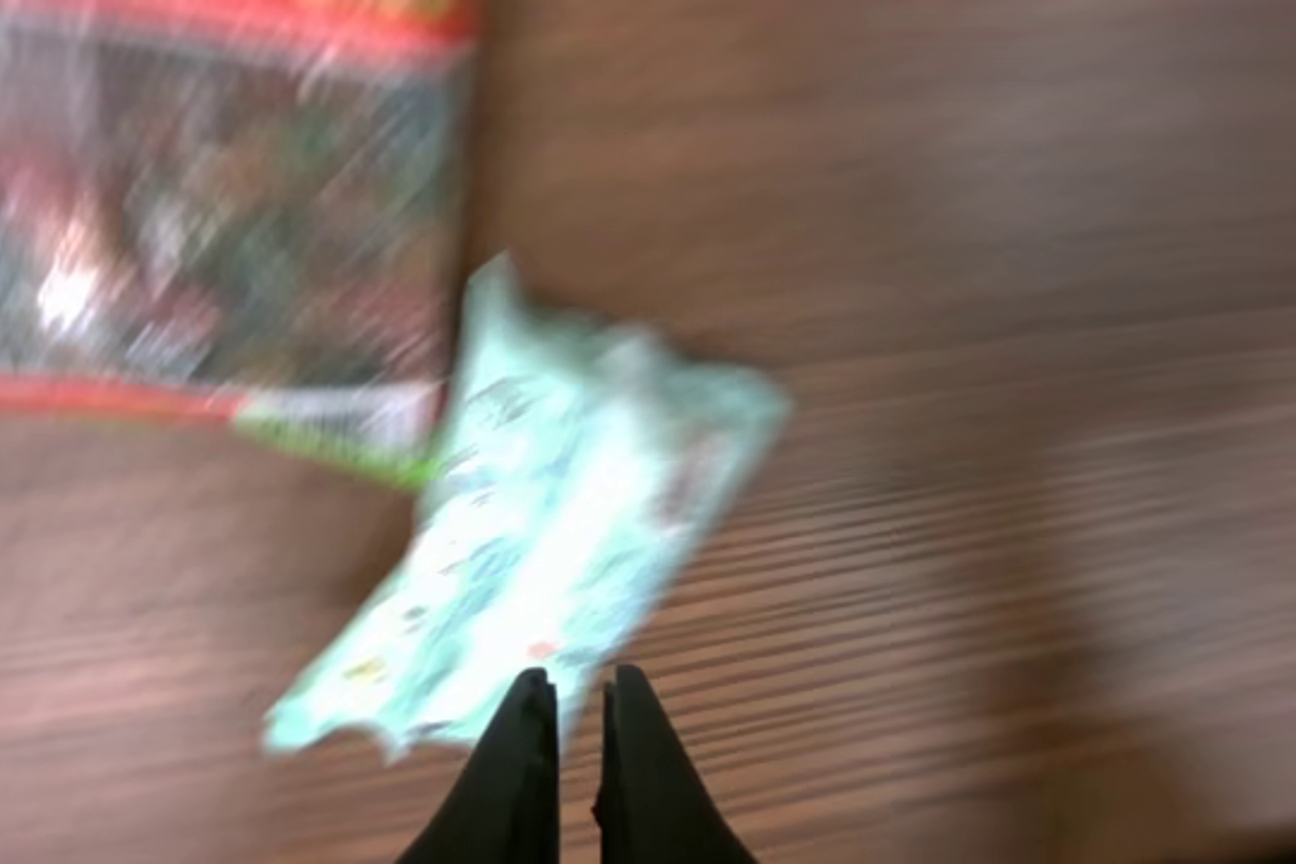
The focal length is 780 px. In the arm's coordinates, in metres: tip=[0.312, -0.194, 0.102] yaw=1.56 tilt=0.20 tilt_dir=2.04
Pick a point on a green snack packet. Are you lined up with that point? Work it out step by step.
Green snack packet: pixel (608, 435)
Going straight down, the gripper lands at: (505, 422)
Gap right in the picture ~ 0.025 m
Gap up in the picture ~ -0.004 m
Picture right, in the arm's axes = (cos(yaw), sin(yaw)) = (cos(1.56), sin(1.56)) = (0.011, 1.000)
Picture up, in the arm's axes = (-sin(yaw), cos(yaw)) = (-1.000, 0.011)
Move = gap right * picture right + gap up * picture up = 0.025 * (0.011, 1.000) + (-0.004) * (-1.000, 0.011) = (0.004, 0.025) m
Goal = tip + move = (0.312, -0.194) + (0.004, 0.025) = (0.316, -0.169) m
Length of the move = sqrt(0.004**2 + 0.025**2) = 0.025 m
Lined up (within 0.02 m)? 0.025 >= 0.02, so no
